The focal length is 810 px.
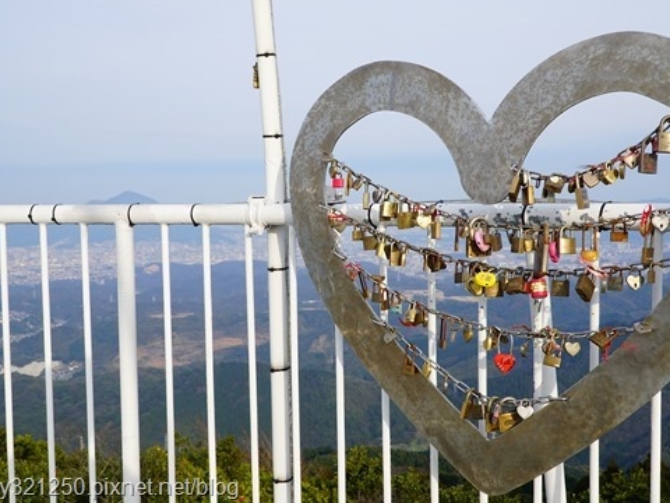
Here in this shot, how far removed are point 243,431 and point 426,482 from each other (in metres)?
0.92

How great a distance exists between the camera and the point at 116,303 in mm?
2720

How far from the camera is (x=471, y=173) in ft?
6.45

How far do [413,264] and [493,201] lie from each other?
0.28 meters

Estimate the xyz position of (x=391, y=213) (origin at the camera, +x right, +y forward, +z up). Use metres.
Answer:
(0.15, 2.09, 0.10)

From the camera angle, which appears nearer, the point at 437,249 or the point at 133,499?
the point at 437,249

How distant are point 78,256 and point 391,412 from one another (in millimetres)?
1170

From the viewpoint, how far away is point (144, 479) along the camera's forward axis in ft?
12.1

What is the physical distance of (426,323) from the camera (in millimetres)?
2158

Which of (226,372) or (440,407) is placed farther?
(226,372)

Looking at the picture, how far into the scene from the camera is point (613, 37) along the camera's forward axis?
1773mm

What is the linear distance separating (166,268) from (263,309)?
336 millimetres

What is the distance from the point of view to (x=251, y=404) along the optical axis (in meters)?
2.51

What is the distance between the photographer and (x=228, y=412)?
4096 millimetres

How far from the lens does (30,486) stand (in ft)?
10.3

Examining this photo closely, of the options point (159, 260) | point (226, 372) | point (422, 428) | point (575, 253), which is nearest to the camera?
point (575, 253)

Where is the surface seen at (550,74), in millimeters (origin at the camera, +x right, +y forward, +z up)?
(496, 1848, 406)

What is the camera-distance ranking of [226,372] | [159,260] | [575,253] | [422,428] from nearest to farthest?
[575,253] < [422,428] < [159,260] < [226,372]

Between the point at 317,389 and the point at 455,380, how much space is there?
1237 millimetres

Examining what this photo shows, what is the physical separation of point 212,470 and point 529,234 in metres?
1.31

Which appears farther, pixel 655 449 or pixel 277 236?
pixel 277 236

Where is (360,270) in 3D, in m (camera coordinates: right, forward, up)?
(0.07, 2.24, -0.05)

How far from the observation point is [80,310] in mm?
2858
